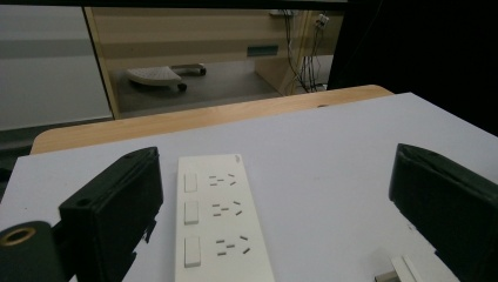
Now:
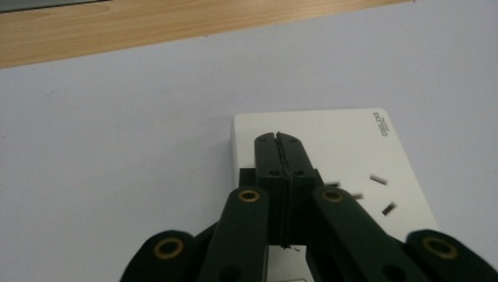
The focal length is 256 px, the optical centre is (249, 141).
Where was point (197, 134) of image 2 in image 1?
[164, 169]
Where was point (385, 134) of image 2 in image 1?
[238, 162]
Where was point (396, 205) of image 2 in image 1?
[236, 182]
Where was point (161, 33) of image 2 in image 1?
[149, 133]
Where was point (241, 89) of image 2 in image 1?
[185, 153]
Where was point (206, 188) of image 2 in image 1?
[166, 188]
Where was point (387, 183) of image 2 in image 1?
[234, 176]
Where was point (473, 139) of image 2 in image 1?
[288, 168]
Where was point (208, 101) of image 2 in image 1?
[170, 158]
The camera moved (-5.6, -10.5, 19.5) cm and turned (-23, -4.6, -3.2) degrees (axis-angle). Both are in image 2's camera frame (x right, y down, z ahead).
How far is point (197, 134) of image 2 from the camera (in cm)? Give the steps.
In image 1: (164, 169)
Lens distortion: small
Without the rotation = (164, 169) rotated by (23, 4.6, 3.2) degrees = (185, 60)
Parallax in y = 60 - 134 = -74 px
Pixels from centre = 60 - 141 = -81 px
Depth = (focal length * move down - pixels from centre * move ahead) / parallax = (256 * (-10.5) - (-81) * 19.5) / (-74) = (-2688 - (-1579.5)) / (-74) = -1108.5 / (-74) = 15.0 cm
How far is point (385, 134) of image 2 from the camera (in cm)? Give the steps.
In image 1: (238, 162)
Lens distortion: small
Without the rotation = (238, 162) rotated by (23, 4.6, 3.2) degrees = (261, 56)
Parallax in x = 261 - 385 = -124 px
Pixels from centre = 261 - 249 = 12 px
Depth = (focal length * move right - pixels from centre * move ahead) / parallax = (256 * (-5.6) - 12 * 19.5) / (-124) = (-1433.6 - 234) / (-124) = -1667.6 / (-124) = 13.4 cm
